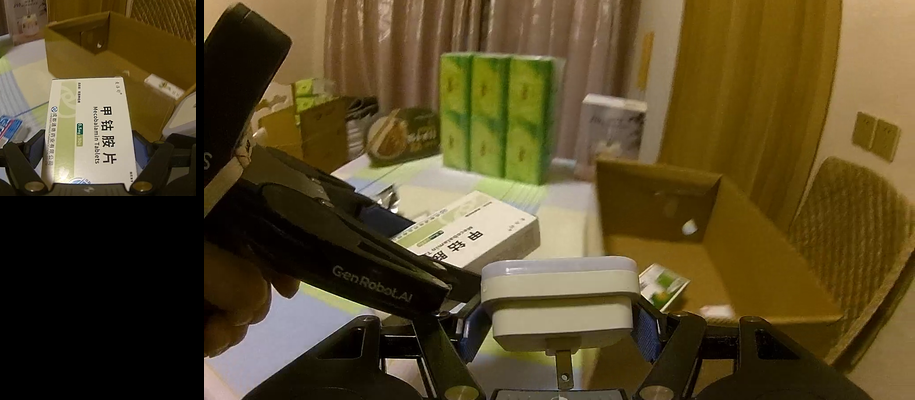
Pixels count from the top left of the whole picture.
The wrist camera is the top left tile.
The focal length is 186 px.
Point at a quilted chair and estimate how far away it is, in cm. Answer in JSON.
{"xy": [169, 10], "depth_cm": 75.2}
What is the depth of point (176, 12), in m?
0.724
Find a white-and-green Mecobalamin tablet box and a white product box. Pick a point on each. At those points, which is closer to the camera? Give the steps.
White-and-green Mecobalamin tablet box: at (89, 126), depth ≈ 14.3 cm
White product box: at (25, 13), depth ≈ 54.9 cm
Compare the depths: 14.3 < 54.9
Closer to the camera: white-and-green Mecobalamin tablet box
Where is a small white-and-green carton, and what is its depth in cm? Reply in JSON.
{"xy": [164, 85], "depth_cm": 39.9}
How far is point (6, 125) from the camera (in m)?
0.300
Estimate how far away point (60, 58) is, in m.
0.389
